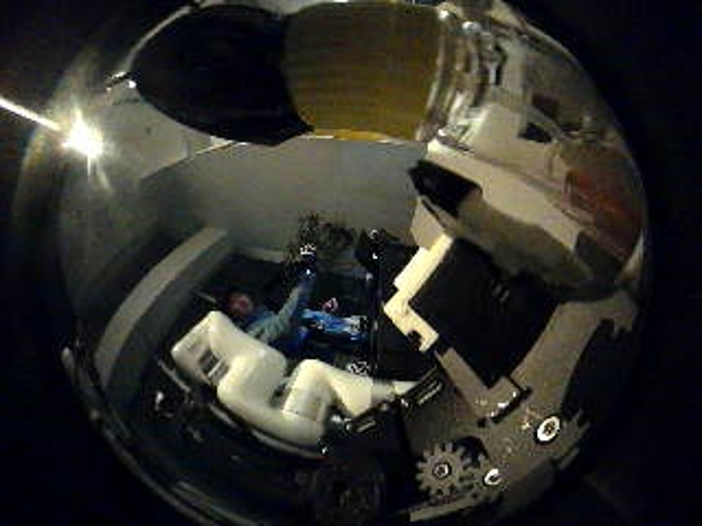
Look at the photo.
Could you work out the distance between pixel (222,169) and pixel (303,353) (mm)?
2606 mm or so.

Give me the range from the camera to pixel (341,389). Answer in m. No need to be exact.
About 0.25 m.

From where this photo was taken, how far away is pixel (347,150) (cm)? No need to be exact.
Approximately 152 cm.

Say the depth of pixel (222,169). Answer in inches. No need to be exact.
73 in.

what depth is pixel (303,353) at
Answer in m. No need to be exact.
I'd say 0.88 m.

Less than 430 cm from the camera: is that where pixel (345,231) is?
yes

